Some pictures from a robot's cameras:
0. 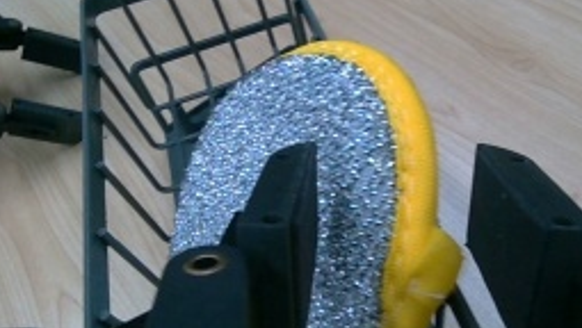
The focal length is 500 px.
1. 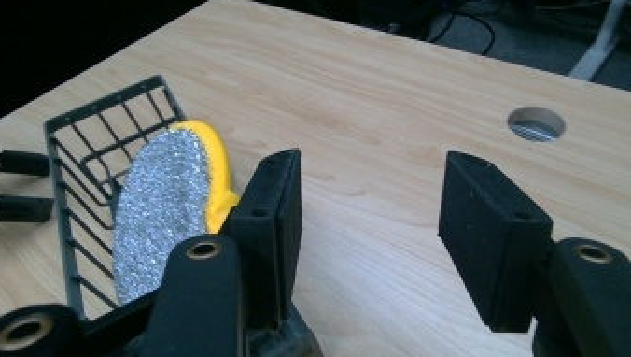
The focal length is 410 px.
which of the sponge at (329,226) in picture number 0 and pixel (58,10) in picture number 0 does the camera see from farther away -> pixel (58,10) in picture number 0
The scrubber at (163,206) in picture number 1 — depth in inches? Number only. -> 8
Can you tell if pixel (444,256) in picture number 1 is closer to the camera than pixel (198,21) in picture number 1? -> Yes.
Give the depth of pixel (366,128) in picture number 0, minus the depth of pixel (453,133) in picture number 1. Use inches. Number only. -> -10
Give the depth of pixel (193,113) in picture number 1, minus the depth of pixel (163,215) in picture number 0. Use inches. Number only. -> 7
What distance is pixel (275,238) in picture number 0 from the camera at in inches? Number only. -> 3
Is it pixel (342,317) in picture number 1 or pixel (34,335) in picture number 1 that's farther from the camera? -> pixel (342,317) in picture number 1
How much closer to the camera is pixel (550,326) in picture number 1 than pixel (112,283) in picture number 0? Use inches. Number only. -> 8
